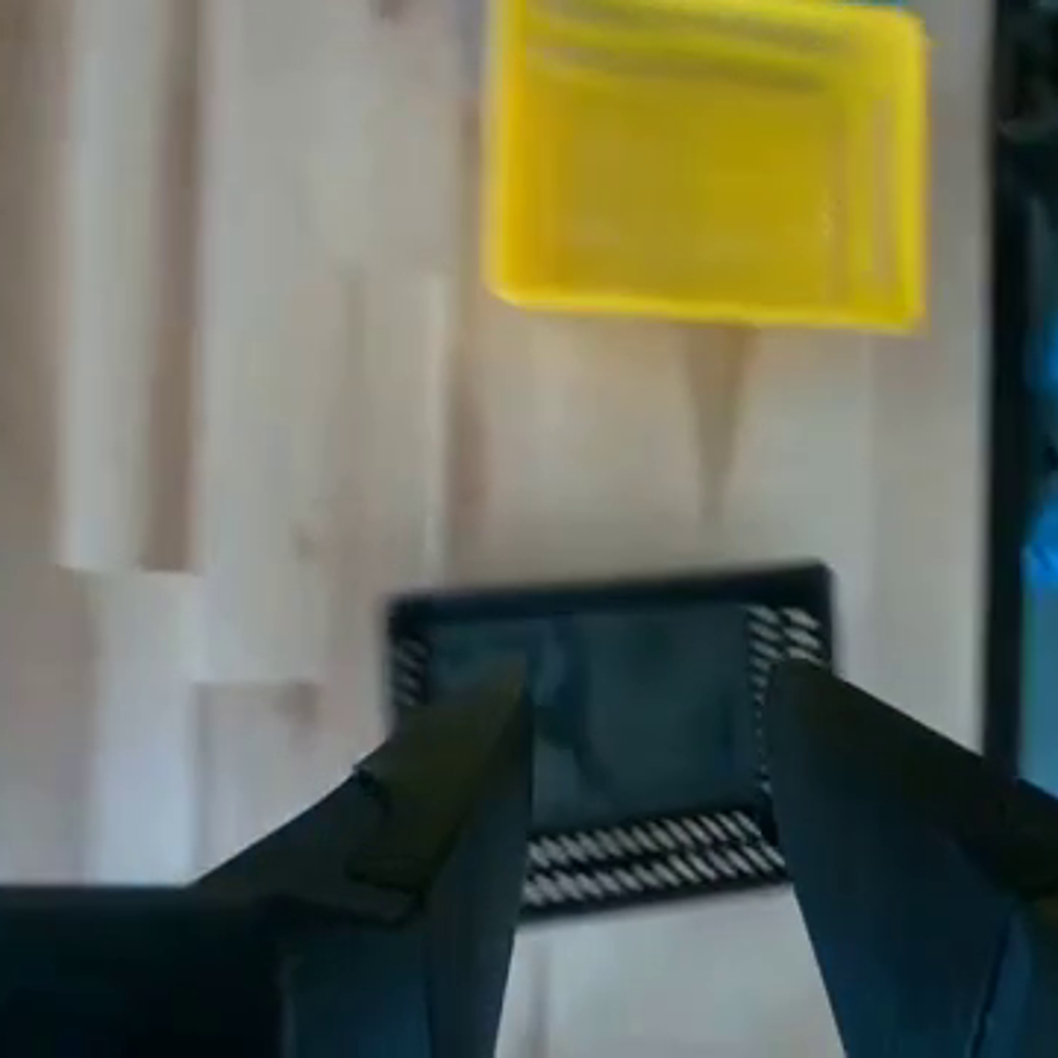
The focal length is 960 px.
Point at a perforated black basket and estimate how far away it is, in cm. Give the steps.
Location: (612, 733)
Edges: (606, 582), (631, 907)
Apparent size = √((631 - 606)² + (907 - 582)²) = 326 px
Actual size ≈ 12.7 cm
Depth = focal length × actual size / apparent size = 960 × 12.7 / 326 = 37.4 cm
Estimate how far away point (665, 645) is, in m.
0.37
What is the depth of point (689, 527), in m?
0.38
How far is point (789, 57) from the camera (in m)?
0.36
